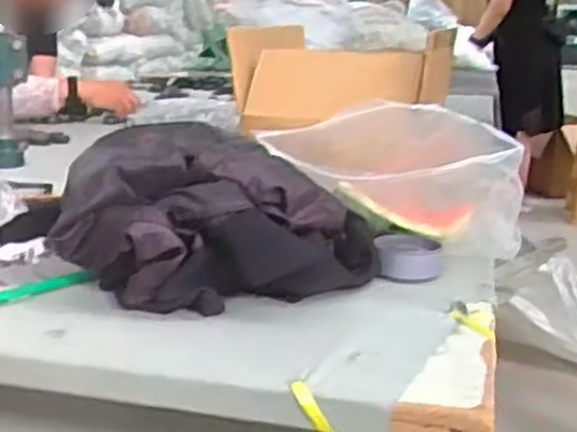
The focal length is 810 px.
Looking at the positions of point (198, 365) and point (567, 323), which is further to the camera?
point (567, 323)

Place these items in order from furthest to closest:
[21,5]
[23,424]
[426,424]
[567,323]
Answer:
[567,323], [21,5], [23,424], [426,424]

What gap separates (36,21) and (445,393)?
60.85 inches

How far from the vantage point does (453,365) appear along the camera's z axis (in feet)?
1.92

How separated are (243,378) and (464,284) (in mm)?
285

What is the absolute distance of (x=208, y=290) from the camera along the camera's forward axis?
2.141 feet

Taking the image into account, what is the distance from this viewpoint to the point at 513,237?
81.0 centimetres

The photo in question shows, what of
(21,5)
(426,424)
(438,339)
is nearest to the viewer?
(426,424)

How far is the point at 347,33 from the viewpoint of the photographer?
2.16m

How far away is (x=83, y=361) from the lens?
0.58m

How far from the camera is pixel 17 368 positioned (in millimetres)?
588

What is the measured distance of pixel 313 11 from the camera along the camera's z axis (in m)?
2.16

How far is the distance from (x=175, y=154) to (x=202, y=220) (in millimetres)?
73

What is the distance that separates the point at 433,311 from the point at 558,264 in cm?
133.2

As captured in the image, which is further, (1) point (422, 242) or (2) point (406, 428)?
(1) point (422, 242)

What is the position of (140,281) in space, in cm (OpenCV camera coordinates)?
(-12.0, 5.3, 65.4)

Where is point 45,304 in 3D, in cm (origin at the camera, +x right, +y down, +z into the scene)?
(-20.5, 7.5, 68.2)

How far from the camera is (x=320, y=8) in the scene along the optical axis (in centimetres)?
215.5

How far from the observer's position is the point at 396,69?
101.6 cm

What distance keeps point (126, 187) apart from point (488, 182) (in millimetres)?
325

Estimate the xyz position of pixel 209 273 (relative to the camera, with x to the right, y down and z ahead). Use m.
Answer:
(-0.063, 0.046, 0.650)

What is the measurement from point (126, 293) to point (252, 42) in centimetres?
52.0

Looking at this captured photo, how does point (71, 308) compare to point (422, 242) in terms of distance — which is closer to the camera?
point (71, 308)
